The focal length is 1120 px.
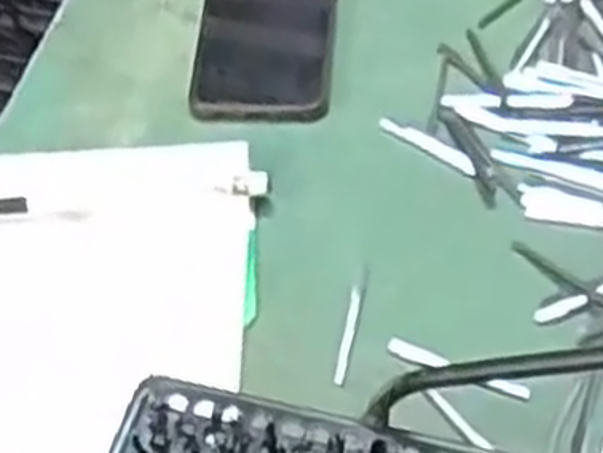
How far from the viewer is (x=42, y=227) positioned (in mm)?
566

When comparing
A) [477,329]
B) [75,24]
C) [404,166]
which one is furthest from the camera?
[75,24]

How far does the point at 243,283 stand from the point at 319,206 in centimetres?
6.2

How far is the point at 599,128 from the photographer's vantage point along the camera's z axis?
59.0cm

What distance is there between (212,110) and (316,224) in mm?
92

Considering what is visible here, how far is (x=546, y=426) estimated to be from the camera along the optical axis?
1.607ft

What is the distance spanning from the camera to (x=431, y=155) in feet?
1.96

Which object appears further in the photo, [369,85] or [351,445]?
[369,85]

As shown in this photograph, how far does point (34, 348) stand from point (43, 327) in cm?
1.1

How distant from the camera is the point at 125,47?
65.3 cm

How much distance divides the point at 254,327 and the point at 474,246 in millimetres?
117

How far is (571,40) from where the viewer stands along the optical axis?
63.3cm

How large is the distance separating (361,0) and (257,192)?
0.530 feet

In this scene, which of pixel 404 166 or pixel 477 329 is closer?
pixel 477 329

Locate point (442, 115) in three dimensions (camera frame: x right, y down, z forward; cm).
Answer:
(7.7, -6.0, 61.2)

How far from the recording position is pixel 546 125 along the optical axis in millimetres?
596

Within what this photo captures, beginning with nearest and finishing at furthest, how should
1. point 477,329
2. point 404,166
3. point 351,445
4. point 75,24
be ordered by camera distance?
point 351,445, point 477,329, point 404,166, point 75,24

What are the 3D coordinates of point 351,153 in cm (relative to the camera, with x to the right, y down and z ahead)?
(2.7, -3.9, 60.2)

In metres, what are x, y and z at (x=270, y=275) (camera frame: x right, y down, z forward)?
(-0.015, 0.024, 0.554)

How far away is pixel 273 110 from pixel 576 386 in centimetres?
22.4

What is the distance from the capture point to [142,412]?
437mm

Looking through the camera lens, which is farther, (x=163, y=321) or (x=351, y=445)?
(x=163, y=321)

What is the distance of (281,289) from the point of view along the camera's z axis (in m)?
0.55
